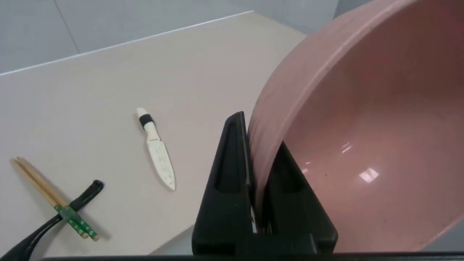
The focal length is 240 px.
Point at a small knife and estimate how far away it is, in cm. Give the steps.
Pixel: (156, 148)
Edge pixels: (148, 151), (165, 146)
Size in the image = sqrt((165 - 148)^2 + (151 - 146)^2) = 18 px
Physical size ≈ 2.8 cm
Depth = focal length * physical size / size in the image = 240 * 2.8 / 18 = 37.3 cm
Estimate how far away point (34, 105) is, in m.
0.445
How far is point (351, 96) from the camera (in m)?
0.135
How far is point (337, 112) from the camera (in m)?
0.140
